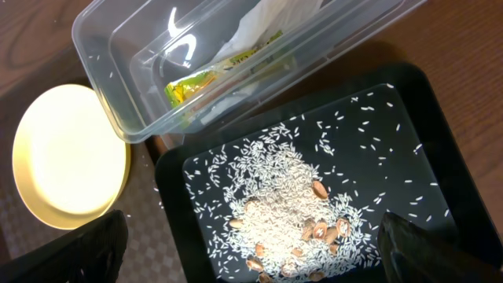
Check whether the black tray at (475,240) lies right of the TCP.
[1] No
[2] Yes
-> [2] Yes
Operator check: the yellow plate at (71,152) left or right of TCP?
[1] right
[2] left
-> [2] left
Estimate how much forward motion is left before the fingertips come level with the yellow plate.
[1] 13.9 centimeters
[2] 23.3 centimeters
-> [2] 23.3 centimeters
I need the approach-axis distance from the fingertips to the black tray.
[1] 17.0 centimeters
[2] 4.7 centimeters
[3] 8.9 centimeters
-> [3] 8.9 centimeters
